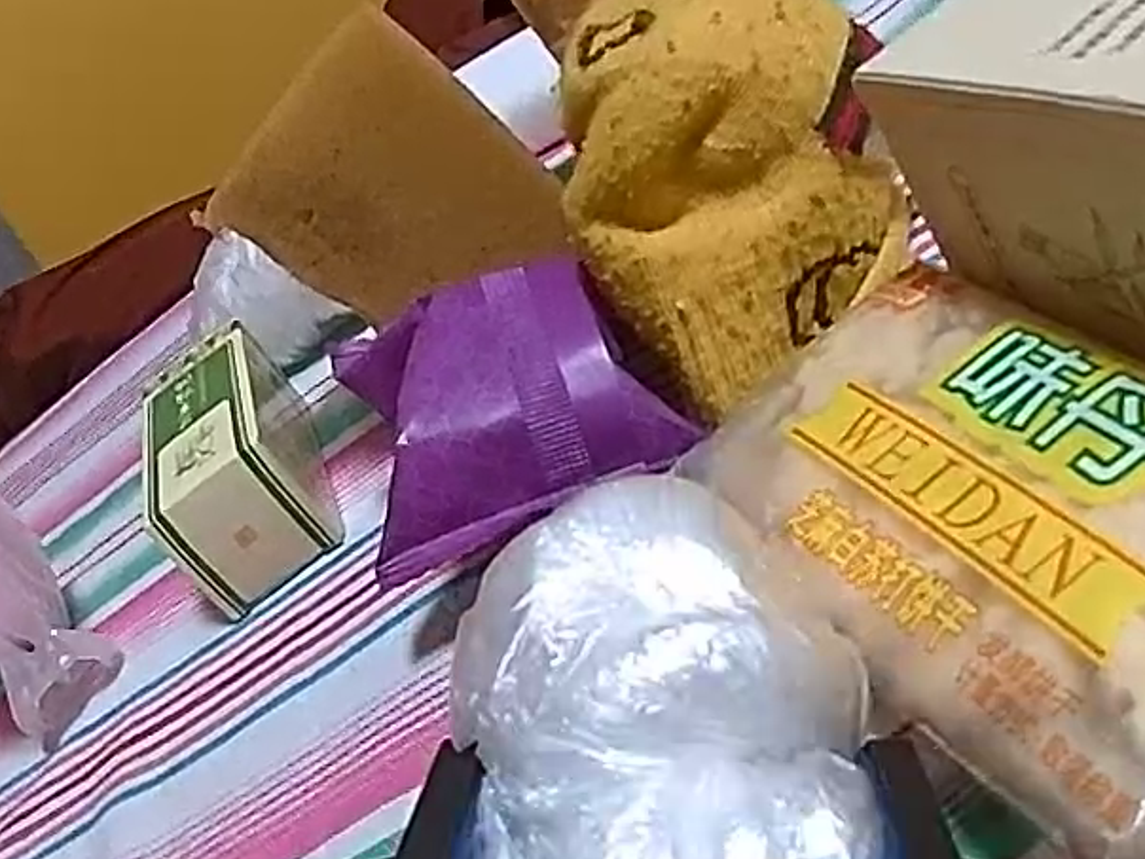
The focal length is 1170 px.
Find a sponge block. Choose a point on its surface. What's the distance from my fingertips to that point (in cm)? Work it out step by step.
Where the fingertips would meet: at (676, 783), depth ≈ 12.9 cm
Sponge block: at (374, 184), depth ≈ 21.0 cm
Forward = object depth - fingertip depth = 21.0 - 12.9 = 8.1 cm
Right of the fingertips ≈ -5.6 cm
Down from the fingertips ≈ -8.9 cm
Distance = √(forward² + right² + down²) = √(8.1² + (-5.6)² + (-8.9)²) = 13.3 cm
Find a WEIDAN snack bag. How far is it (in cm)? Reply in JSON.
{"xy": [1075, 602], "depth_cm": 11.0}
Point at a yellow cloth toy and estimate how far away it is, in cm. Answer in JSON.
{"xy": [715, 165], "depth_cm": 17.6}
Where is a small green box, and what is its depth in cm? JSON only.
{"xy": [232, 497], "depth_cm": 21.9}
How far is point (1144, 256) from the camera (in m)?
0.12
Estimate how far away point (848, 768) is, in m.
0.11
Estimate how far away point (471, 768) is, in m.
0.11
